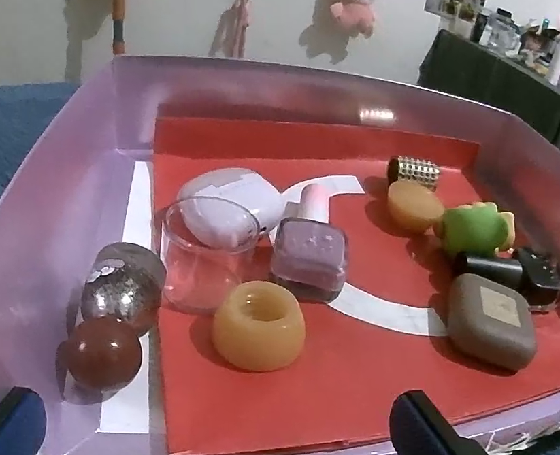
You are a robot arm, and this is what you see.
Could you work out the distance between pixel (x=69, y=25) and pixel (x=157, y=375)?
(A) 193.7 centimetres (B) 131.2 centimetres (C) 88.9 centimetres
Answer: B
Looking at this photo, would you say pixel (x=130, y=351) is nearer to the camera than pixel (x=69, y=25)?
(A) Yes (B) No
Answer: A
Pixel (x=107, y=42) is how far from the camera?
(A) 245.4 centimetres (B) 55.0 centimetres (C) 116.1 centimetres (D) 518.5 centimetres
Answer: C
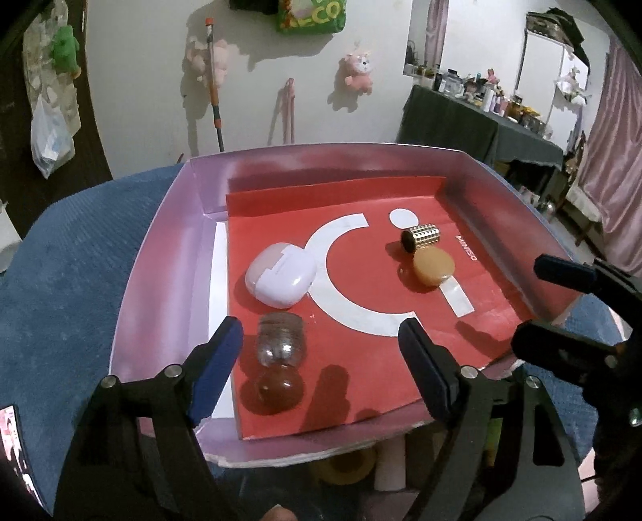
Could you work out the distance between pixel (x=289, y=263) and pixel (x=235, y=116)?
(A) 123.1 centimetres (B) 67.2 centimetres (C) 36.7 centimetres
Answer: A
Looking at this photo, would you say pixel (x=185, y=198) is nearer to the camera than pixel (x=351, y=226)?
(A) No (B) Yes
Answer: B
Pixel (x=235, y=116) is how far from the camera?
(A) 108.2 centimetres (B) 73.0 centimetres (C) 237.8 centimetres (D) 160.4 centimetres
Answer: A
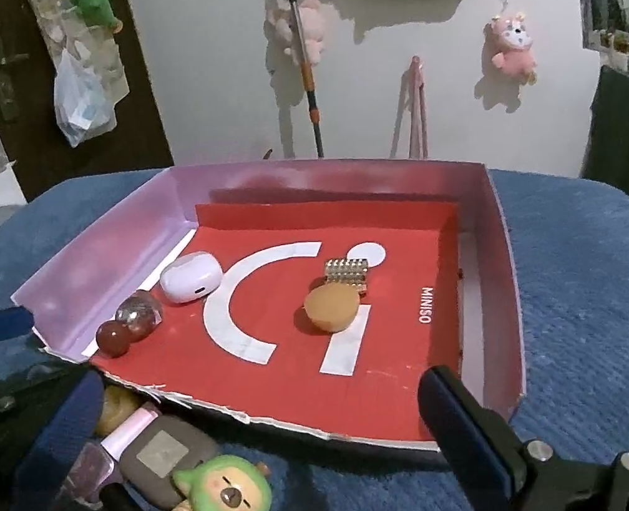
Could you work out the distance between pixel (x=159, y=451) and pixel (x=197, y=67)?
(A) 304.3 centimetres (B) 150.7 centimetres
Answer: B
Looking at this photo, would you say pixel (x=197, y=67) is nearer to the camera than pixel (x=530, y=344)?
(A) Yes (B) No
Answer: B
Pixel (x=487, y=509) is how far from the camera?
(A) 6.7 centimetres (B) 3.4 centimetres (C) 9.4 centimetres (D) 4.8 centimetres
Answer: A
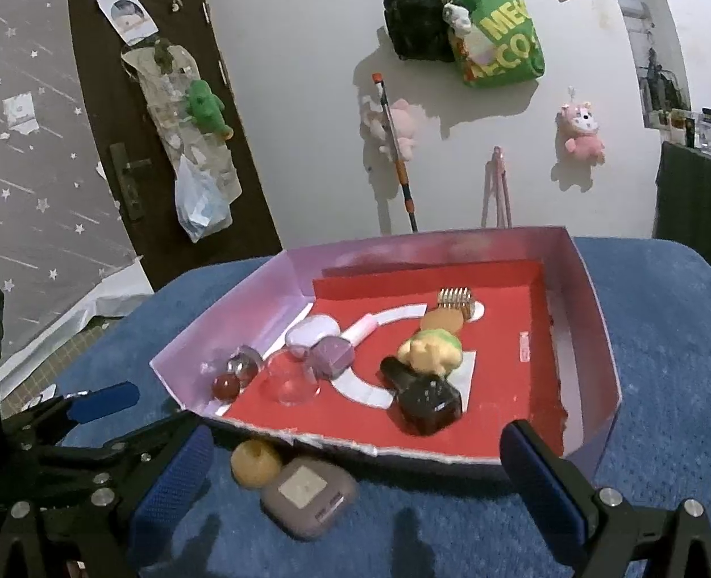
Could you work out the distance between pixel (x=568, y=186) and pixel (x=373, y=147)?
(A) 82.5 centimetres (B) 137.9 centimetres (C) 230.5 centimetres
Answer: A
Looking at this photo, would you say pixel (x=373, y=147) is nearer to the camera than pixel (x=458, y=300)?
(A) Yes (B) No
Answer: B
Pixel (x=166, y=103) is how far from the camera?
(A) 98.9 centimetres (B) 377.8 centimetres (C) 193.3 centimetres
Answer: A
